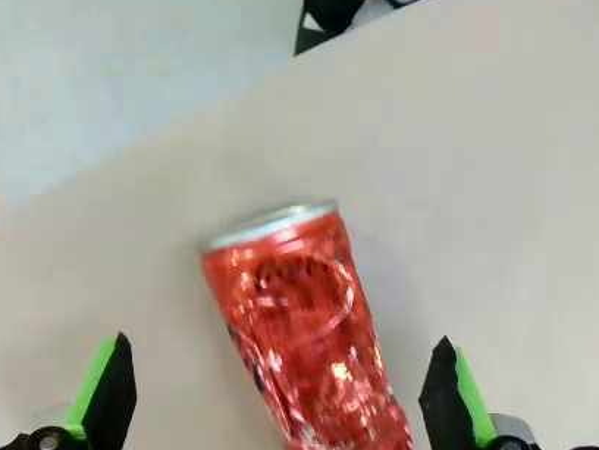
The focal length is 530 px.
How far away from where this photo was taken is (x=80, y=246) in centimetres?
20.1

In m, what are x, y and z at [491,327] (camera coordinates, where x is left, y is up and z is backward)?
(-0.083, -0.043, -0.217)

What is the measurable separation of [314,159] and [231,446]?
12.2 cm

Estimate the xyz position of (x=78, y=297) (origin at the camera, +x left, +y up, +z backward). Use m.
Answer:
(0.089, -0.030, -0.200)

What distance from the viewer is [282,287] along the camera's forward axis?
16.1 cm

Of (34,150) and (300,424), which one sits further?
(34,150)

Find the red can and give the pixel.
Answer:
[316, 374]

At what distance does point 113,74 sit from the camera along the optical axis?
3.404ft

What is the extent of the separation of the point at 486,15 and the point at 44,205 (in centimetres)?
20.8

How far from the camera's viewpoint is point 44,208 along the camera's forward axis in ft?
0.655

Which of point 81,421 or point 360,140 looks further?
point 360,140

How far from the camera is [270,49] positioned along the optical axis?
1.068 meters

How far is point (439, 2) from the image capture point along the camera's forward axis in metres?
0.214

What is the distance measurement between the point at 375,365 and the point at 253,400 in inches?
2.39

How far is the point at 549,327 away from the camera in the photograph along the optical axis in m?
0.220

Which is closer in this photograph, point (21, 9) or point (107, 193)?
point (107, 193)

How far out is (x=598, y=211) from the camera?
0.223 meters

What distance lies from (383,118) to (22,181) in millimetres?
1019
